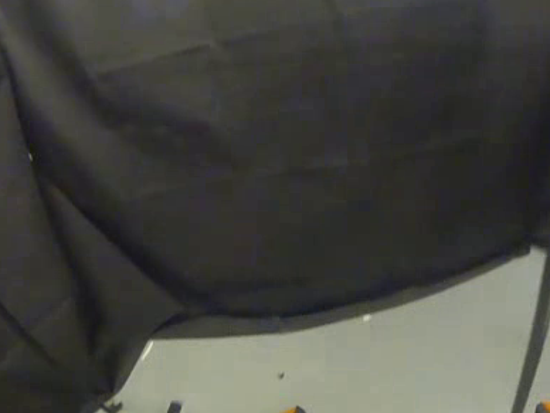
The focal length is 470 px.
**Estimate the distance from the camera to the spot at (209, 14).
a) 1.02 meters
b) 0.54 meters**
a) 1.02 meters

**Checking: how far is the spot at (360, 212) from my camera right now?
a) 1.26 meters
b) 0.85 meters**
a) 1.26 meters

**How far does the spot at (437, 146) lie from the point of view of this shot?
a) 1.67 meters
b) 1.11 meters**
b) 1.11 meters

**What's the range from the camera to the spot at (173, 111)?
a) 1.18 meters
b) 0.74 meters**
a) 1.18 meters

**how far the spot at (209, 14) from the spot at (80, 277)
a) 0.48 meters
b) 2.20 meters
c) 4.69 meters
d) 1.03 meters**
d) 1.03 meters

